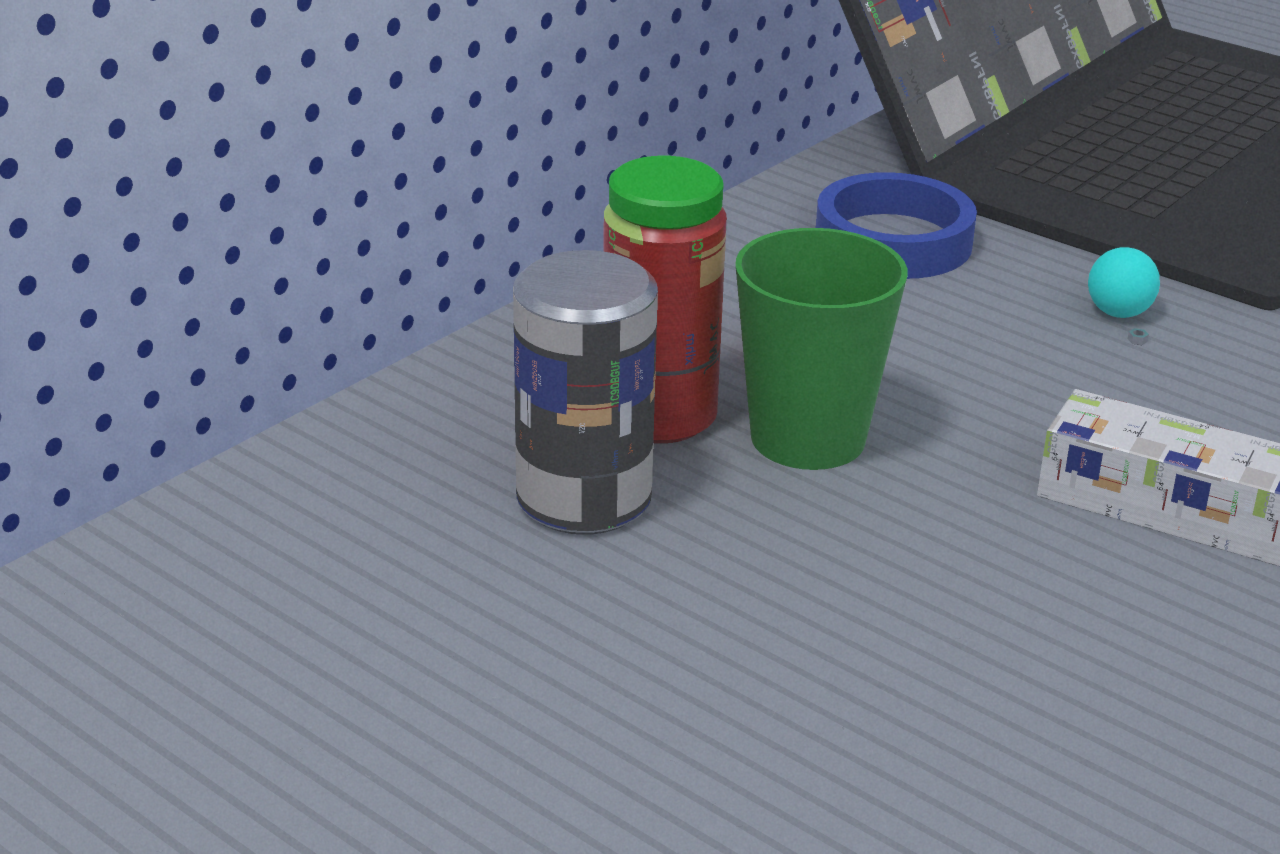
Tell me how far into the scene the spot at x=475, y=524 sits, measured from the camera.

Roughly 96.0 centimetres from the viewpoint.

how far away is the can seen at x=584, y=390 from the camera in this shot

90.7 centimetres or so.

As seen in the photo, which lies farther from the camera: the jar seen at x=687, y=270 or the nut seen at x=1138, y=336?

The nut.

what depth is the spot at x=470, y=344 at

About 110.6 centimetres.

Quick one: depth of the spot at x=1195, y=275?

117.4 centimetres.

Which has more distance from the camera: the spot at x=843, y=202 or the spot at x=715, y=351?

The spot at x=843, y=202 sits farther back.

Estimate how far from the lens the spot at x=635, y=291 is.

It's roughly 90.6 centimetres from the lens.

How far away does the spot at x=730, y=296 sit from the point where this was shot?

115.8 centimetres.

